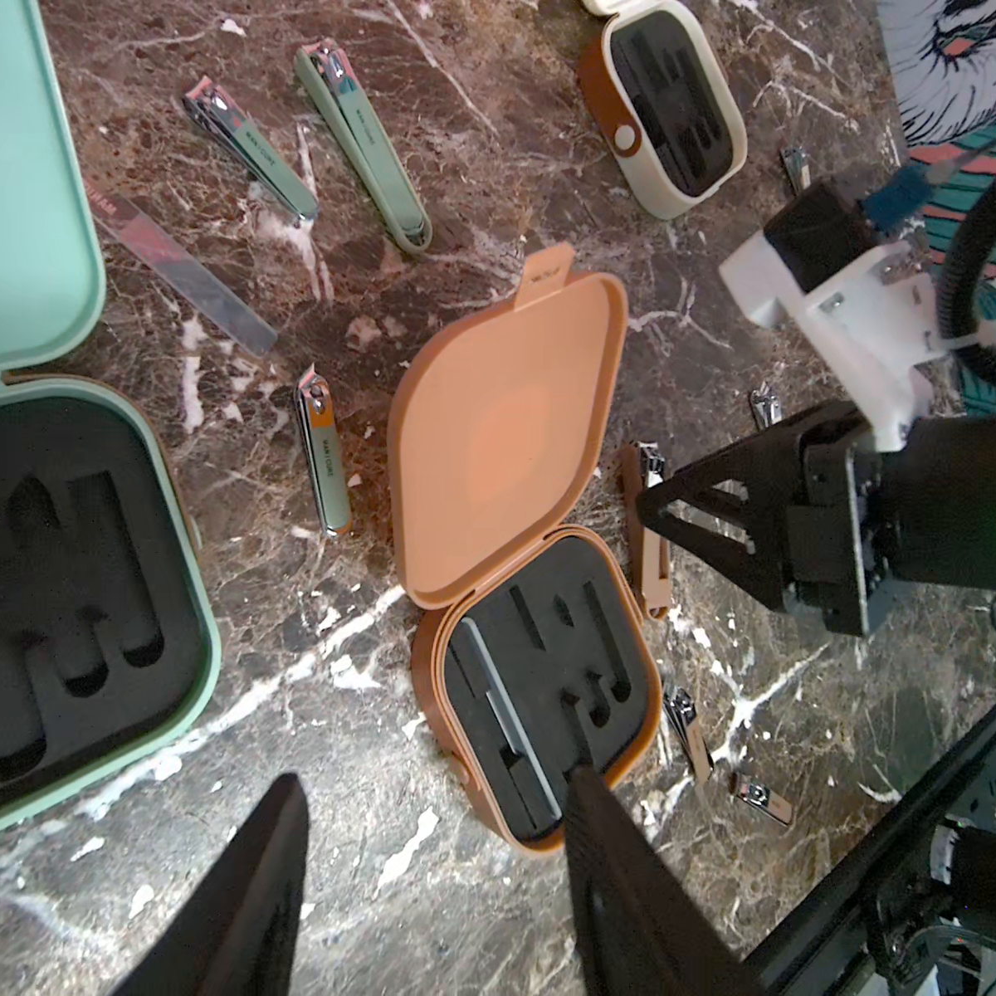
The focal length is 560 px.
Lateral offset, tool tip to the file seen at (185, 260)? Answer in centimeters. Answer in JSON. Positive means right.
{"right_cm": -8.9}

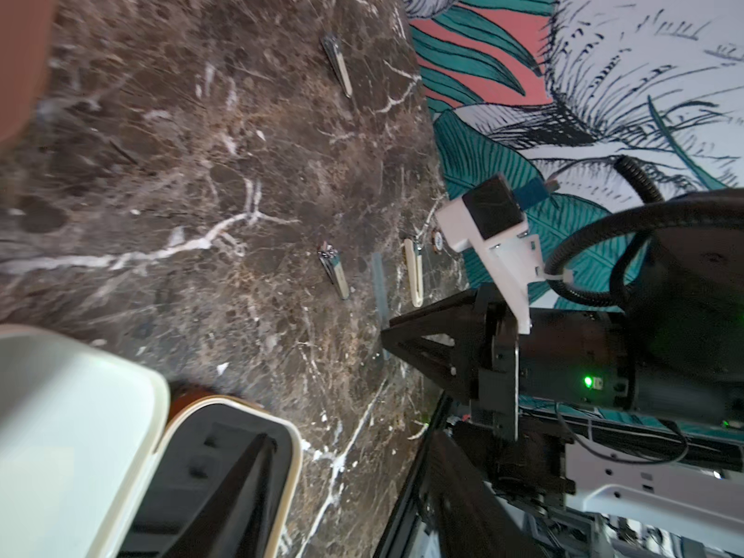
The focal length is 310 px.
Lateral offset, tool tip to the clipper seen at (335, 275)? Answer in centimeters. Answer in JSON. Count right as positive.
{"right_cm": -1.2}

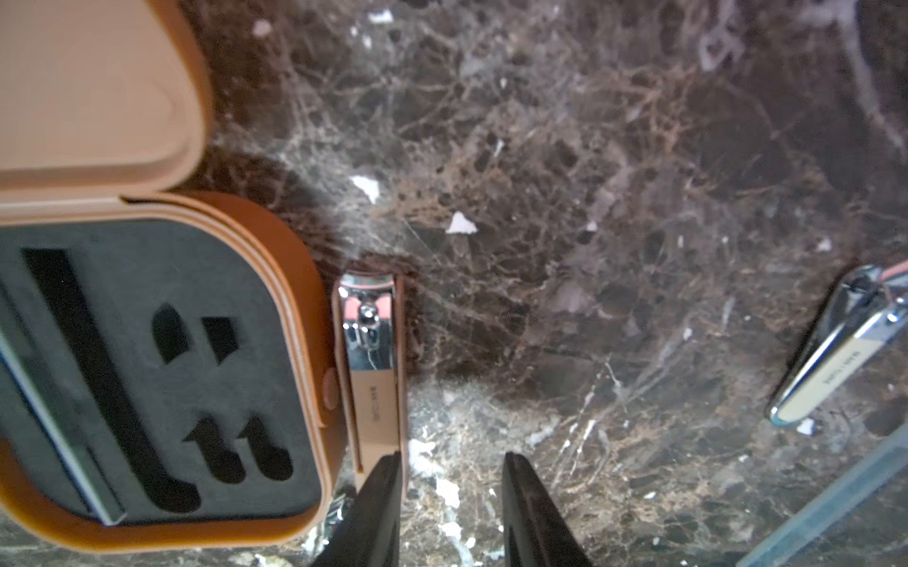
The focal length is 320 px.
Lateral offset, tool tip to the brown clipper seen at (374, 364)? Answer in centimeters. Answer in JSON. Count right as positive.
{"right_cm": -2.3}

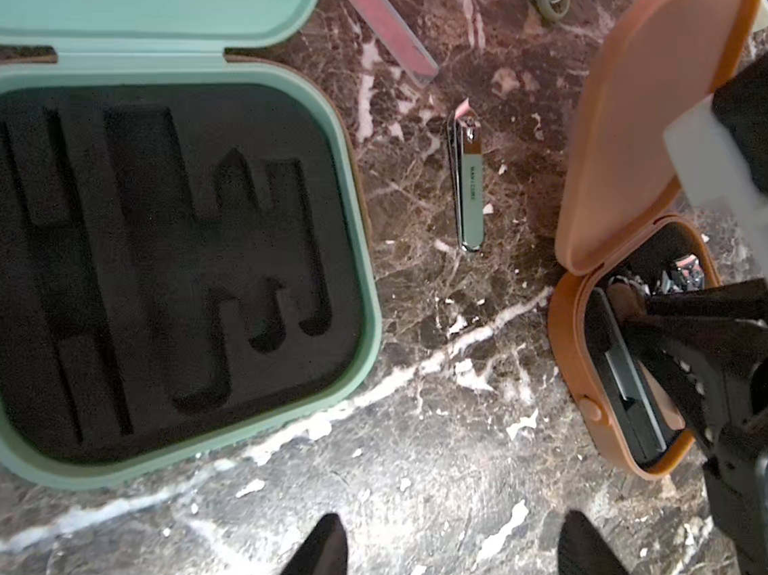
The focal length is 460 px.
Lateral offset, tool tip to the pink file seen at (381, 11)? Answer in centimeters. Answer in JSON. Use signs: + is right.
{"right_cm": -2.8}

